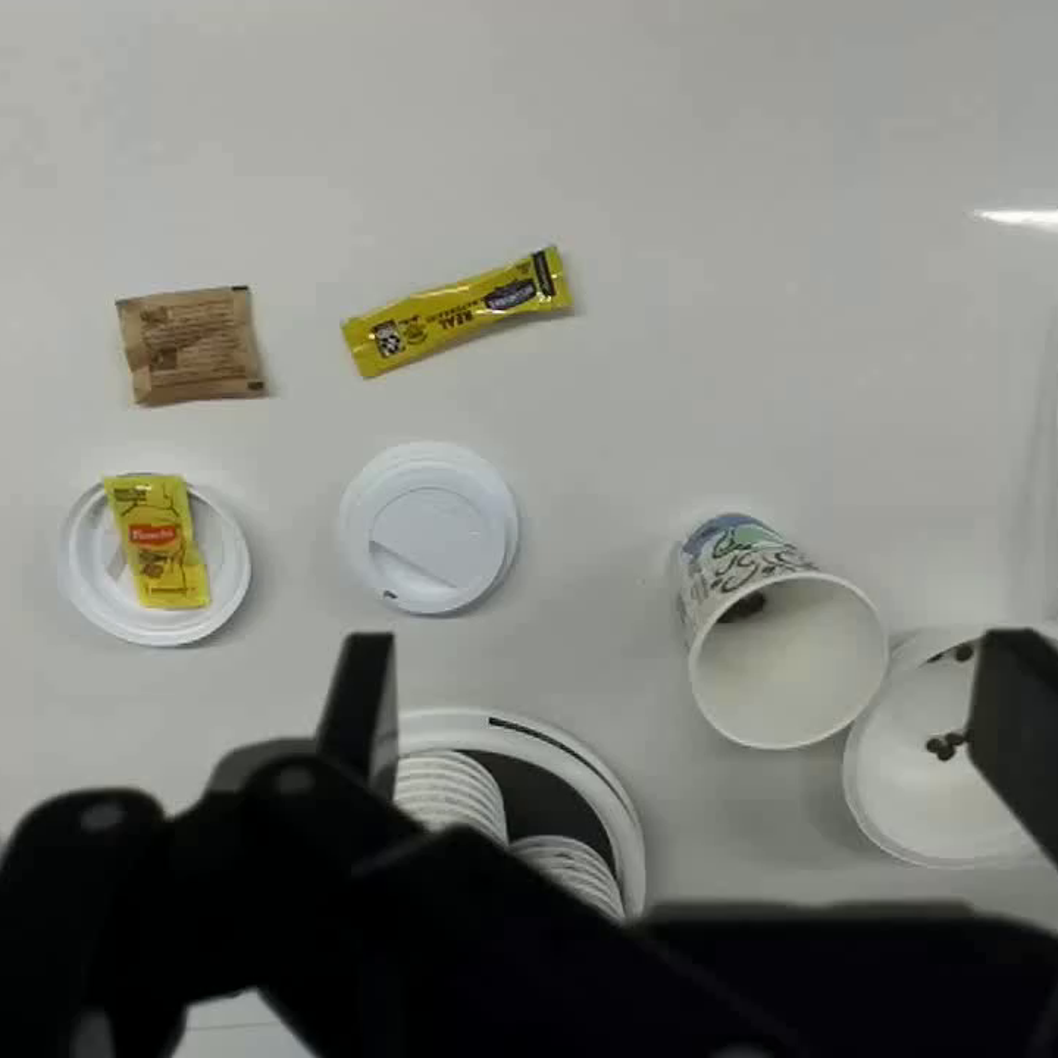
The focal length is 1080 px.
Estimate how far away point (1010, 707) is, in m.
0.151
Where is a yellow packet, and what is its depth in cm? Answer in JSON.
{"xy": [160, 544], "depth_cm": 53.8}
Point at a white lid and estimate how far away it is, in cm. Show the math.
Position in the image: (431, 529)
Endpoints: (367, 464), (493, 590)
Span in the image = √((493 − 367)² + (590 − 464)²) = 178 px
Physical span ≈ 9.0 cm
Depth = focal length × physical span / span in the image = 1080 × 9.0 / 178 = 54.6 cm
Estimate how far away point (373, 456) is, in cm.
54.4
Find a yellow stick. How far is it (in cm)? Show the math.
Position in the image: (459, 313)
Endpoints: (349, 350), (565, 277)
Span in the image = √((565 − 349)² + (350 − 277)²) = 228 px
Physical span ≈ 10.9 cm
Depth = focal length × physical span / span in the image = 1080 × 10.9 / 228 = 51.6 cm
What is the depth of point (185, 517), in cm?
53.5
